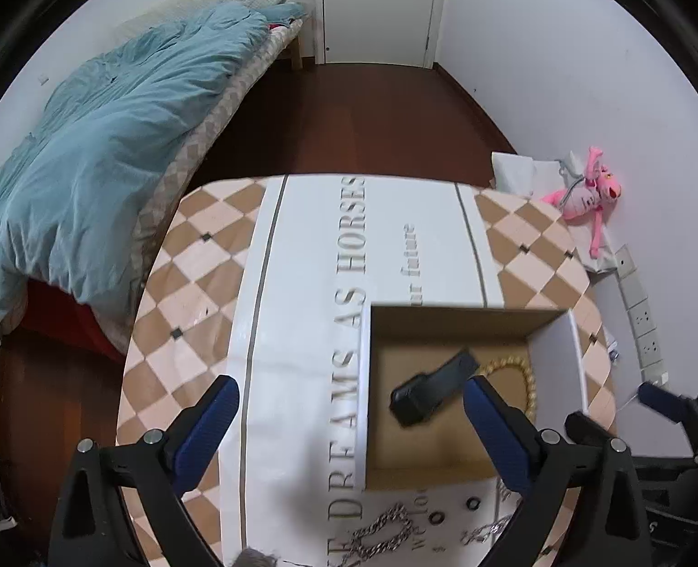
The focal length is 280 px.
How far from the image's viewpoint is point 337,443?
19.9cm

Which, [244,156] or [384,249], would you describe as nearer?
[384,249]

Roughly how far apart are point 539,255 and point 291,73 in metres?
2.109

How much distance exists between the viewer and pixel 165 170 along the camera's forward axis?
361 mm

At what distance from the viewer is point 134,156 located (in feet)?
0.892

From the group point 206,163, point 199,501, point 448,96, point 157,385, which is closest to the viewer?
point 199,501

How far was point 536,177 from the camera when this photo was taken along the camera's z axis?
0.734 m

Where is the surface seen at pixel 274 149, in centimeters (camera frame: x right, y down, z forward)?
(-32.2, -58.4, 108.1)

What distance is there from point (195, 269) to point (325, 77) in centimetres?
188.5

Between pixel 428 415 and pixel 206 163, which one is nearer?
pixel 428 415

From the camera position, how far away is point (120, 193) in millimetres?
248

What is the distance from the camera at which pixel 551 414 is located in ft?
0.588

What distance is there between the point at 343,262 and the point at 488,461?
235 mm

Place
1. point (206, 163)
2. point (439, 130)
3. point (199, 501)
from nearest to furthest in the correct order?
point (199, 501) < point (206, 163) < point (439, 130)

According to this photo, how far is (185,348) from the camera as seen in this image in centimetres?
23.3

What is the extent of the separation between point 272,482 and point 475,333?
217 millimetres

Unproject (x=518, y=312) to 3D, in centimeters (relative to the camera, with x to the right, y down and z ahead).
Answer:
(13.1, 2.1, 18.7)

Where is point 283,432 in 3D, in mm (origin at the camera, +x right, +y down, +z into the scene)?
(-54, 122, 202)

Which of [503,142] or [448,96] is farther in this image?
[448,96]

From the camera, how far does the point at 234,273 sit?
0.273 metres

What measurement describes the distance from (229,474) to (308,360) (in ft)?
0.418

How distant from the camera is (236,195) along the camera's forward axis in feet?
1.077

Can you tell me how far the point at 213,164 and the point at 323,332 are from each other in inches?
44.50
